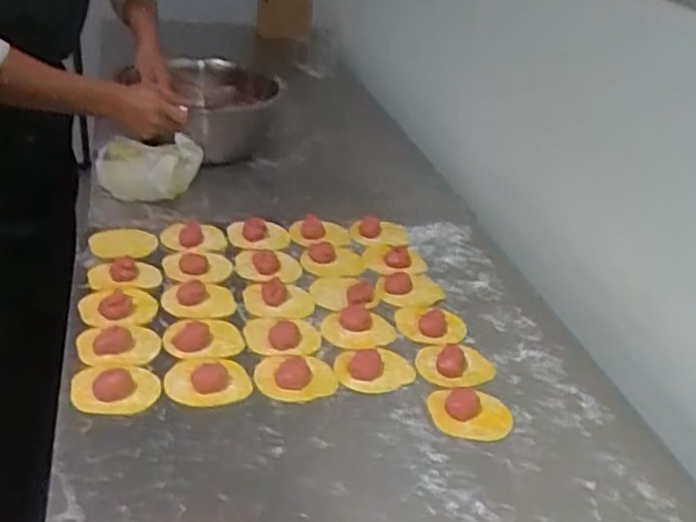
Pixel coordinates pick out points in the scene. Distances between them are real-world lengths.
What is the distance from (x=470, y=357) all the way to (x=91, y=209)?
652 millimetres

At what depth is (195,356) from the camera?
79.0cm

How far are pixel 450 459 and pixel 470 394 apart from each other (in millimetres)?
92

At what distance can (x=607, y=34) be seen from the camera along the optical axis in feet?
2.363

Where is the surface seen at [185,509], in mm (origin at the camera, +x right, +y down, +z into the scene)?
(-141, 215, 627)

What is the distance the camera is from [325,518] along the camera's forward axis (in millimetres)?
632

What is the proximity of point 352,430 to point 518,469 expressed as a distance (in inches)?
6.54

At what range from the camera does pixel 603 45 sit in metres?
0.736

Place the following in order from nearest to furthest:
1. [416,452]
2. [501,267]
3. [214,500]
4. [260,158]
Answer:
[214,500], [416,452], [501,267], [260,158]

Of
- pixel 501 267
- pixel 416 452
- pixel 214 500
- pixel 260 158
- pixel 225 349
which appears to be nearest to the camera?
pixel 214 500

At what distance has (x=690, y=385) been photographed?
0.725 metres

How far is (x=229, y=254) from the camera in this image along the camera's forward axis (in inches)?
39.56

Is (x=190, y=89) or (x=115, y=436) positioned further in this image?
(x=190, y=89)

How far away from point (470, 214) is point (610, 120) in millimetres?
303

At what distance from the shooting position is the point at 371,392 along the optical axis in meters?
0.787

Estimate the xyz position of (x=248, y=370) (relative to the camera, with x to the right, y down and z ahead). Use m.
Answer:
(-0.110, 0.122, 0.801)

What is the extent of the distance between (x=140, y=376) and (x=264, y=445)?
0.168m

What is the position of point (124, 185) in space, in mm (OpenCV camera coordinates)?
(-341, -116, 1105)

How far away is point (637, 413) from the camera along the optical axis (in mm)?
769

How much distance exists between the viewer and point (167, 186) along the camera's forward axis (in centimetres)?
109.2

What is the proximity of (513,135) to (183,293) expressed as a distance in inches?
17.97

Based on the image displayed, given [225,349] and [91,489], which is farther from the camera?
[225,349]

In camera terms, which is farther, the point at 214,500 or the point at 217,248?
the point at 217,248
